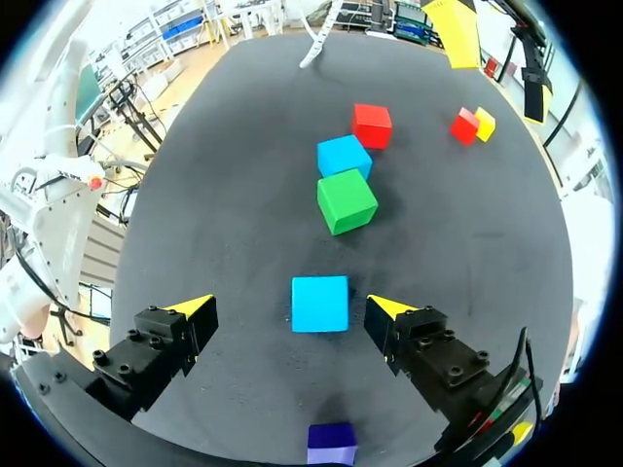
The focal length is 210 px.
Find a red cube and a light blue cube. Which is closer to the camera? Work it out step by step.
Red cube: at (372, 125), depth ~ 14.6 cm
Light blue cube: at (321, 303), depth ~ 10.0 cm
Compare the depths: 10.0 < 14.6
Closer: light blue cube
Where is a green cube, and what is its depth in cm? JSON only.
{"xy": [347, 200], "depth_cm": 12.1}
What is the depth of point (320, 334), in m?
0.120
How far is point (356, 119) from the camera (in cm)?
14.9
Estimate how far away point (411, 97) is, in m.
0.199
